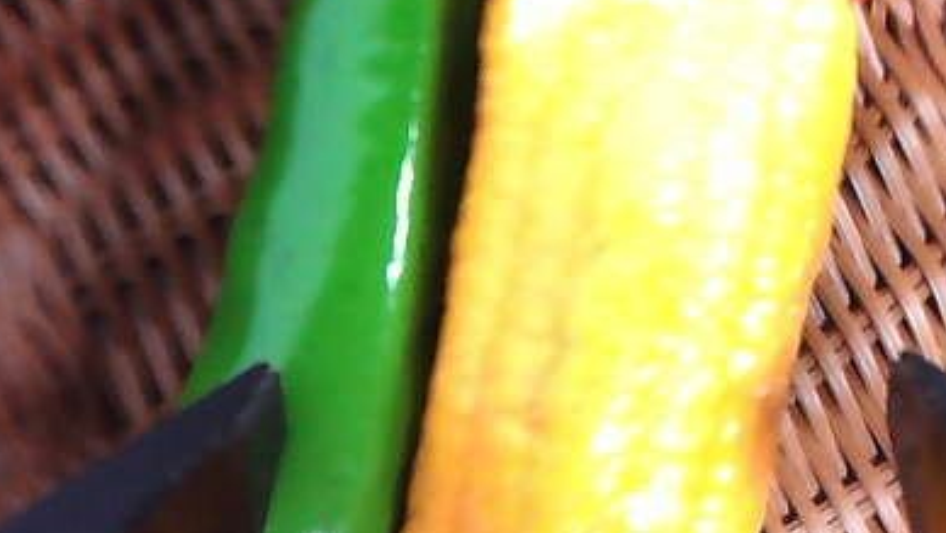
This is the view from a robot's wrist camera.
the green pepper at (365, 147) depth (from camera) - 14 cm
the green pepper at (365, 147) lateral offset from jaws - left 3 cm
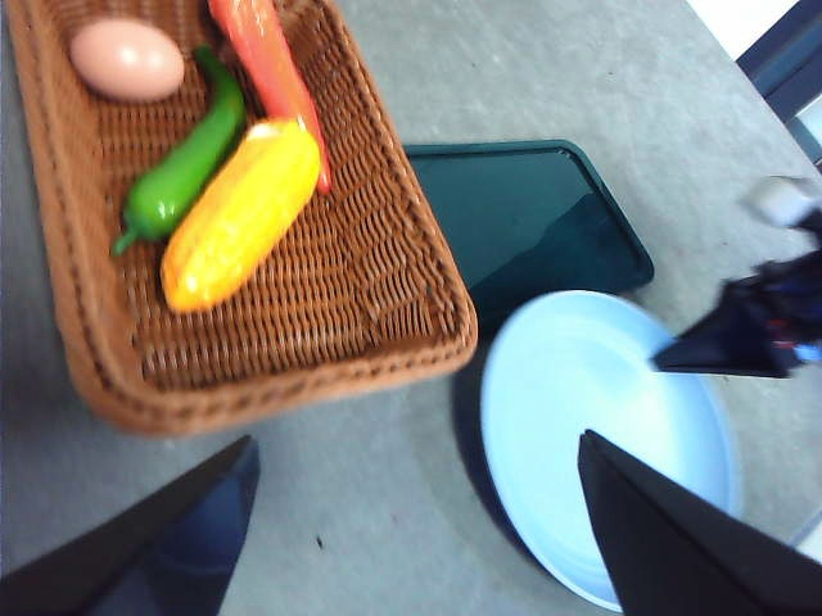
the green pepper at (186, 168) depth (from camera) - 32 cm
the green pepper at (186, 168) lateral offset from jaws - left 13 cm
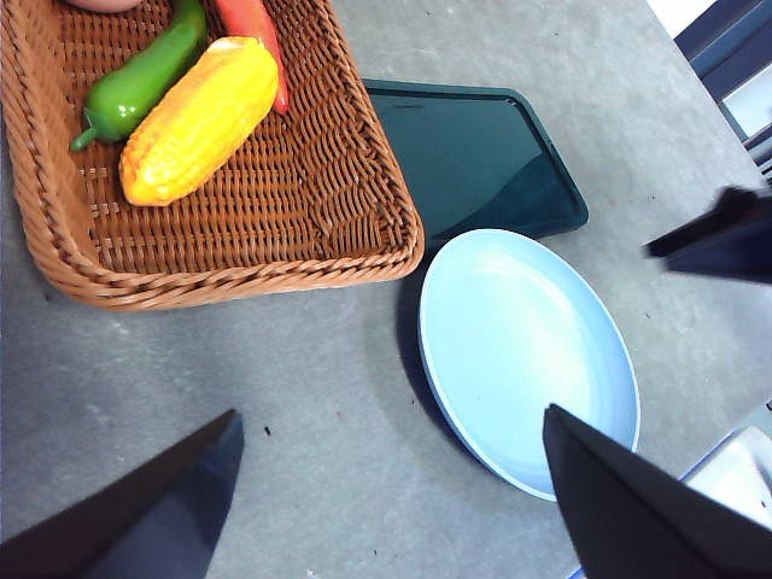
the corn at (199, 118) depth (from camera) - 29 cm
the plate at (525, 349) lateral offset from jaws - right 10 cm
